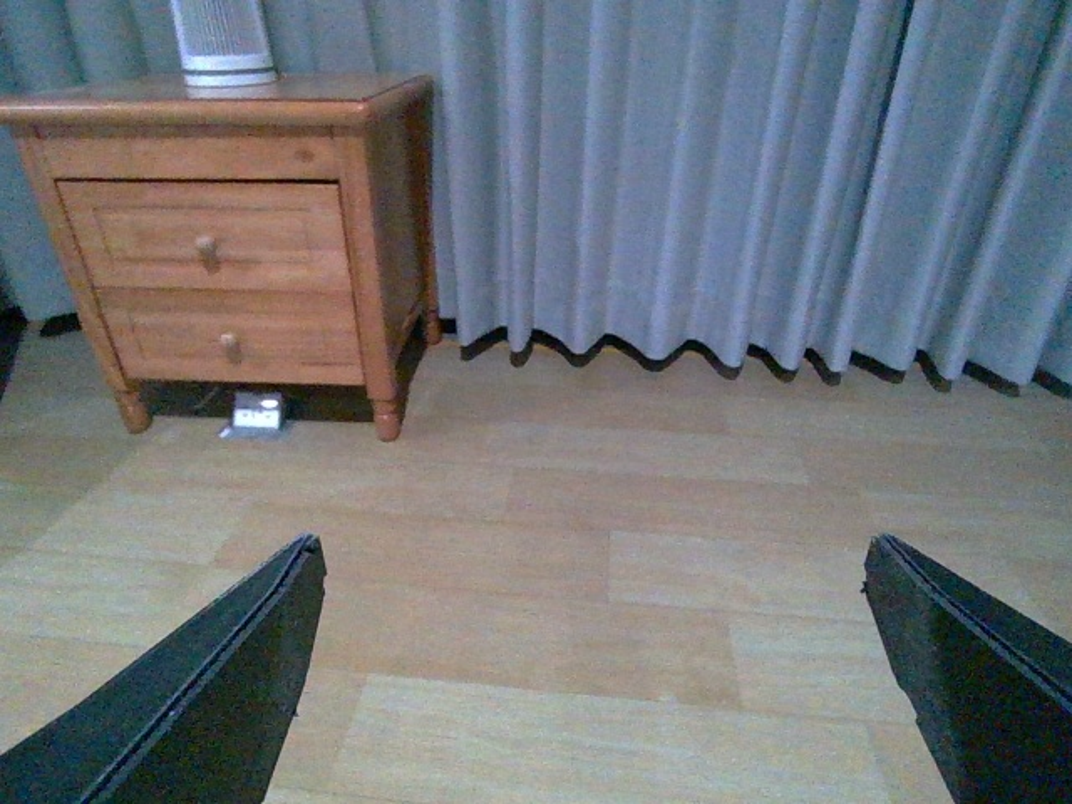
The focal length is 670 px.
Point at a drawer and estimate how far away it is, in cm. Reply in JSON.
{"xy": [231, 235], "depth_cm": 86.4}
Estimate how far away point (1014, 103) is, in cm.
92.1
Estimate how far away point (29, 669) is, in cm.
70.1
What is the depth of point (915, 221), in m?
1.02
